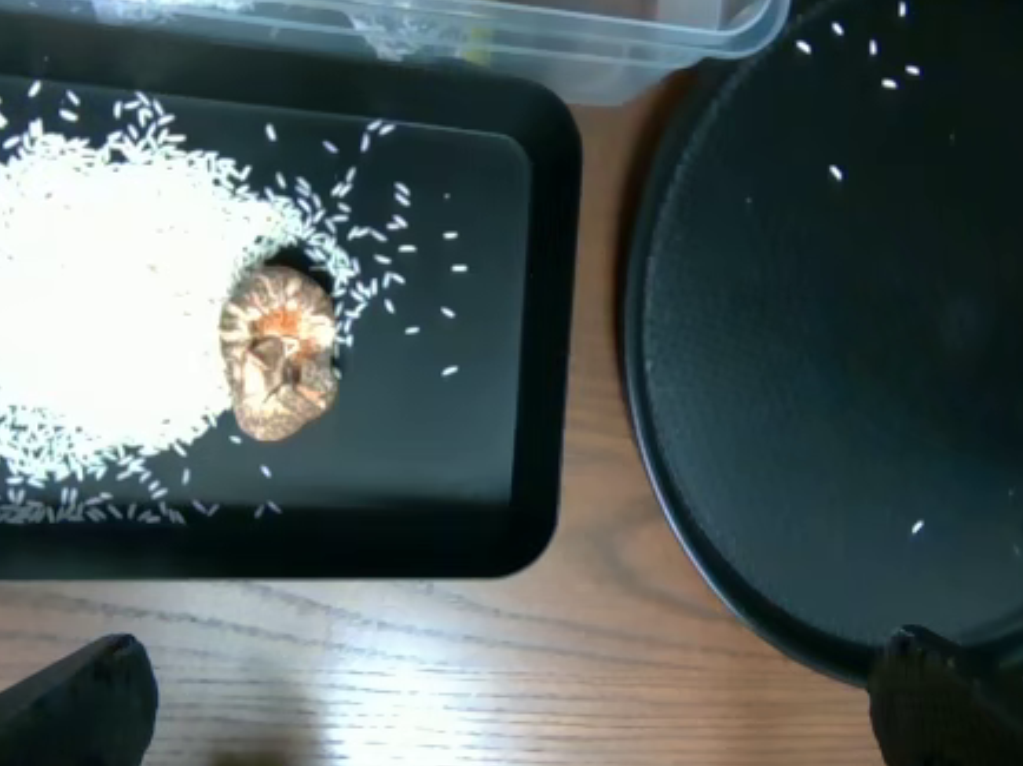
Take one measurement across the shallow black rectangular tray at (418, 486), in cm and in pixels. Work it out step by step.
True span ≈ 19.4 cm
Edge pixels: (167, 36), (167, 576)
Span in pixels = 576 - 36 = 540 px
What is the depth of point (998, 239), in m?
0.371
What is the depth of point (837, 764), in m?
0.381
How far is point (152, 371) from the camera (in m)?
0.294
